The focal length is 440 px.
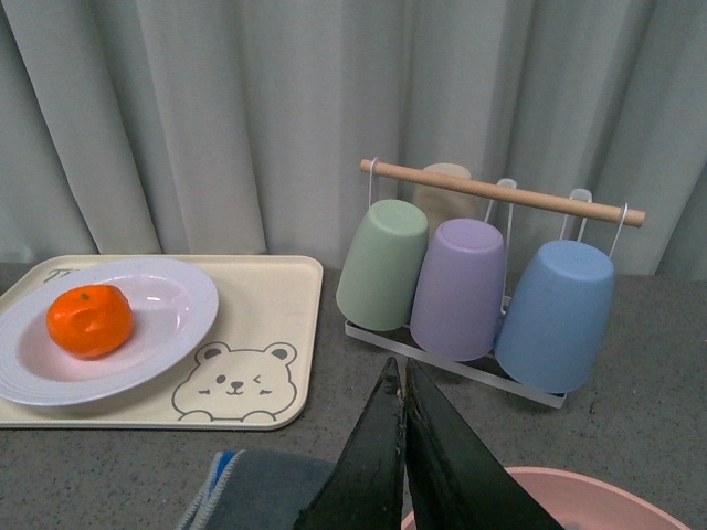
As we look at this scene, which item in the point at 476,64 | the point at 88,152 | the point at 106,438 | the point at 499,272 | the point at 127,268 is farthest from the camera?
the point at 127,268

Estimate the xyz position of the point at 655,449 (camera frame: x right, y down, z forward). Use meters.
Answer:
(0.256, 0.153, 0.370)

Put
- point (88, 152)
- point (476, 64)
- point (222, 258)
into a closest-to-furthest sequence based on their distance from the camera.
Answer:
point (476, 64) < point (88, 152) < point (222, 258)

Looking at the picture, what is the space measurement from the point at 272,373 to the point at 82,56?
375 mm

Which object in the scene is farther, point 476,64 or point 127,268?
point 127,268

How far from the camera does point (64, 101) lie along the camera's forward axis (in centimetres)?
45.7

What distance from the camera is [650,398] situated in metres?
0.418

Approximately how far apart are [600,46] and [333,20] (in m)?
0.274

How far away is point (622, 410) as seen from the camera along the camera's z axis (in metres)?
0.406

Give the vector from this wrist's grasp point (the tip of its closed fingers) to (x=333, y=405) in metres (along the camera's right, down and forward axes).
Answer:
(-0.027, 0.103, 0.308)

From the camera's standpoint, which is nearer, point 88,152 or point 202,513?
point 202,513

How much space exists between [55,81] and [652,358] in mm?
686

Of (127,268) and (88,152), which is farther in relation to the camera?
(127,268)

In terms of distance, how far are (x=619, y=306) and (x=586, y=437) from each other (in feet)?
0.758

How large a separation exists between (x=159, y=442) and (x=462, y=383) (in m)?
0.282

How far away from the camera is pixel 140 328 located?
49.4cm

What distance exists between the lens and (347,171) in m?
0.519

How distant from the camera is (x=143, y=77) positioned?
1.580 ft

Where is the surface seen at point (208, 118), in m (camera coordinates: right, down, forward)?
(-0.159, -0.165, 0.477)

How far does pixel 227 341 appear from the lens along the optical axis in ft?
1.559

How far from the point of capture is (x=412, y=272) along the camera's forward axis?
0.379 meters

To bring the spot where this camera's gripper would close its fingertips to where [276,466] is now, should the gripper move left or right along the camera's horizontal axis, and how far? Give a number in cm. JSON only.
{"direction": "left", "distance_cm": 6.7}

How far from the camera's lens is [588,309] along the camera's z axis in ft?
1.027

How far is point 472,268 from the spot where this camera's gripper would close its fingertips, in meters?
0.252

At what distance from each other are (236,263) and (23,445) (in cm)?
30.5

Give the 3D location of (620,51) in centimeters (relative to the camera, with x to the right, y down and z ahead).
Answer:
(27.6, -22.7, 45.1)

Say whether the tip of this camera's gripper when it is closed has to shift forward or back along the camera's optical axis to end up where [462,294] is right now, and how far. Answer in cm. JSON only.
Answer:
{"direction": "forward", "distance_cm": 24.8}
